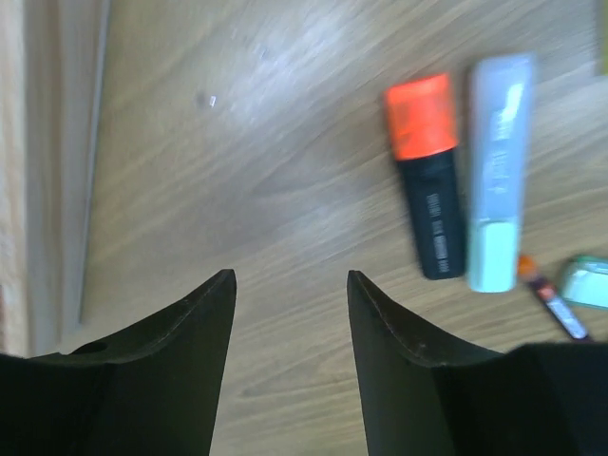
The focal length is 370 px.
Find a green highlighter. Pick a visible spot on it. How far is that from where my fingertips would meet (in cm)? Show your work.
Where the fingertips would meet: at (290, 279), depth ≈ 14.9 cm
Green highlighter: at (583, 287), depth ≈ 18.8 cm
Forward = object depth − fingertip depth = 18.8 − 14.9 = 3.9 cm
Right of the fingertips ≈ 14.8 cm
Down from the fingertips ≈ 0.9 cm
Total distance = √(forward² + right² + down²) = √(3.9² + 14.8² + 0.9²) = 15.3 cm
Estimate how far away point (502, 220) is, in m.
0.179
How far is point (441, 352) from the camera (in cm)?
7.0
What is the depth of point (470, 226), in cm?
18.8
